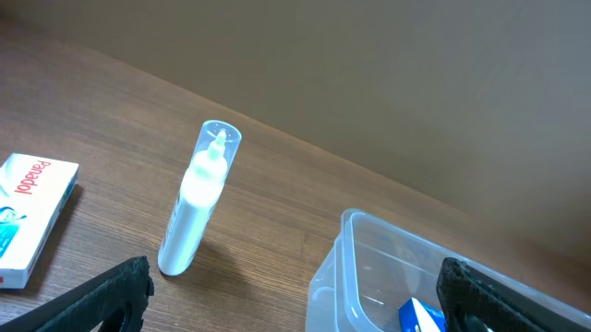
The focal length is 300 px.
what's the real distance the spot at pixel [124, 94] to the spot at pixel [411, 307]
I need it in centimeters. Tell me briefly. 49.7 cm
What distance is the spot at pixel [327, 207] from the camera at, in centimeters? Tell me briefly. 45.6 cm, roughly.
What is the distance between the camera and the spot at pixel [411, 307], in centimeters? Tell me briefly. The camera is 31.6 cm from the spot at pixel [411, 307].
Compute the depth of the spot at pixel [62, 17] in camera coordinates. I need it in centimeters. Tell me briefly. Somewhere near 52.0 cm.
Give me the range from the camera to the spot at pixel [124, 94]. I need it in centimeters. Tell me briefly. Around 46.8 cm.
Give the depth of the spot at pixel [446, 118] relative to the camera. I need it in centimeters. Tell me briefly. The camera is 58.1 cm from the spot at pixel [446, 118].
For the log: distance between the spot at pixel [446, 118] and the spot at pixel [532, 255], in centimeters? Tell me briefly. Roughly 37.7 cm.
